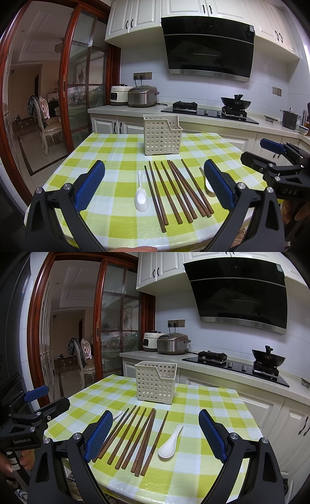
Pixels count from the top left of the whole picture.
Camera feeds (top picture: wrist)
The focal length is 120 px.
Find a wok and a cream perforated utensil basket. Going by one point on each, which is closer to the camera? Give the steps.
Wok: pixel (235, 102), depth ~ 77.9 cm
Cream perforated utensil basket: pixel (162, 135), depth ~ 44.4 cm
Comparison: 44.4 < 77.9
Answer: cream perforated utensil basket
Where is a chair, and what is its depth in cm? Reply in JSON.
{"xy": [51, 128], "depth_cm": 156.7}
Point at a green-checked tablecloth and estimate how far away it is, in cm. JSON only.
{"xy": [108, 147], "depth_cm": 51.1}
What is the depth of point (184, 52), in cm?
98.0
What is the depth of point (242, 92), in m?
1.043
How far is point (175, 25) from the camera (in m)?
0.793
